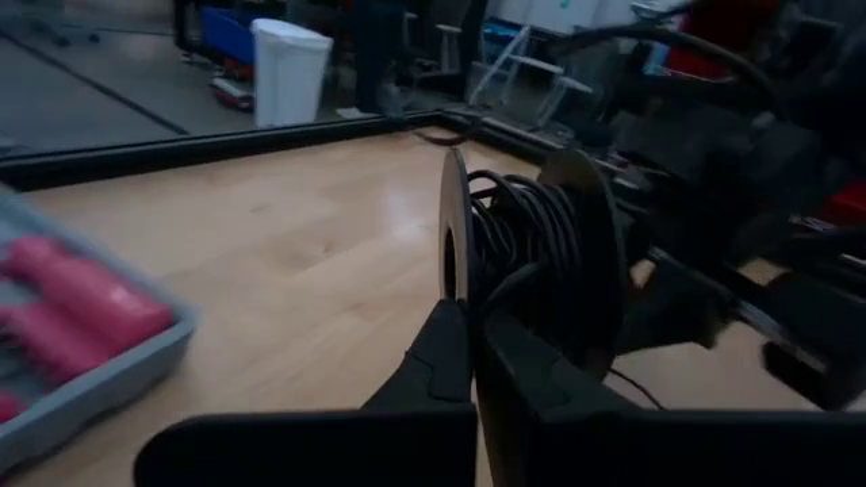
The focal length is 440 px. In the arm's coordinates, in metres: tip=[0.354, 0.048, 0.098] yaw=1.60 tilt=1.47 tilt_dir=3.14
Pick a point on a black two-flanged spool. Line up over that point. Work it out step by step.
Black two-flanged spool: pixel (573, 311)
Where the gripper would land: (476, 323)
Offset right in the image ≈ 0.026 m
Offset up in the image ≈ 0.008 m
Image right, in the arm's axes = (cos(yaw), sin(yaw)) = (cos(1.60), sin(1.60)) = (-0.029, 1.000)
Image up, in the arm's axes = (-sin(yaw), cos(yaw)) = (-1.000, -0.029)
Move = offset right × image right + offset up × image up = 0.026 × (-0.029, 1.000) + 0.008 × (-1.000, -0.029) = (-0.009, 0.026) m
Target = tip + move = (0.354, 0.048) + (-0.009, 0.026) = (0.345, 0.074) m
Distance to move = √((-0.009)² + 0.026²) = 0.028 m
Lined up before moving (within 0.02 m)? 0.028 ≥ 0.02, so no
